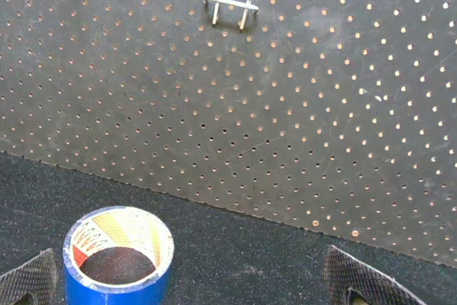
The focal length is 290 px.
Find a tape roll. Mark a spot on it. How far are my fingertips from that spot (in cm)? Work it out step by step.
Where the fingertips would meet: at (191, 251), depth ≈ 9.9 cm
Tape roll: at (112, 297), depth ≈ 19.6 cm
Forward = object depth - fingertip depth = 19.6 - 9.9 = 9.7 cm
Right of the fingertips ≈ -5.3 cm
Down from the fingertips ≈ 6.1 cm
Straight-line distance = sqrt(forward^2 + right^2 + down^2) = sqrt(9.7^2 + (-5.3)^2 + 6.1^2) = 12.6 cm
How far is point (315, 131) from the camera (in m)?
0.319
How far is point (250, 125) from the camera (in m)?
0.329
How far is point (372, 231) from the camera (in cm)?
35.7
